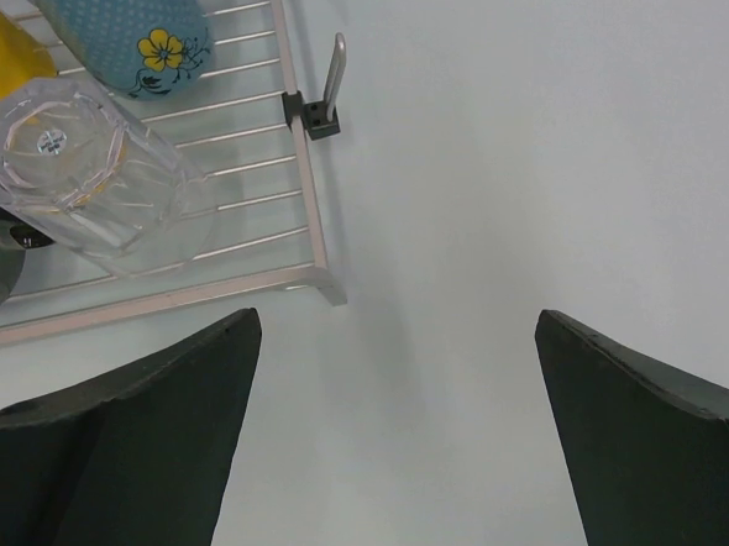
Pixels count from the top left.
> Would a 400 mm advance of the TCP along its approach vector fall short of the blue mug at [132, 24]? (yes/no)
no
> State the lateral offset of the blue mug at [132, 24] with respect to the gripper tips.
Approximately 144 mm left.
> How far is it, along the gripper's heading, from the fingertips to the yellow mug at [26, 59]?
Around 198 mm forward.
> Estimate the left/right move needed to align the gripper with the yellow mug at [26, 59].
Approximately 225 mm left.
